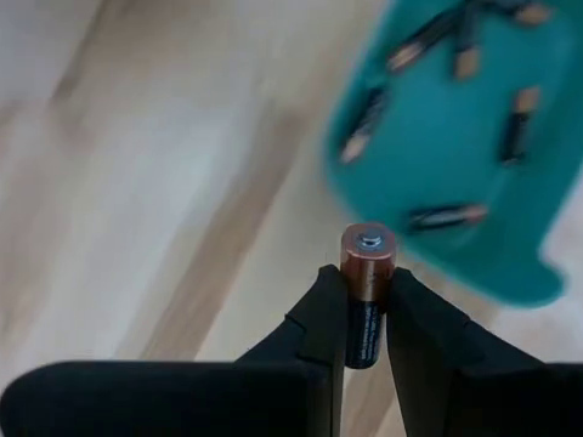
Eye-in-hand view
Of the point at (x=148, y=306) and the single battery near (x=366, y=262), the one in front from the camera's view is the single battery near (x=366, y=262).
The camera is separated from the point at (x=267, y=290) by 24.4cm.
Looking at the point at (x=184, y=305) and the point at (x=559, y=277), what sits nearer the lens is the point at (x=559, y=277).
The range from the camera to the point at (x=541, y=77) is 25.0cm.
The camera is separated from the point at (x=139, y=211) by 23.1cm.
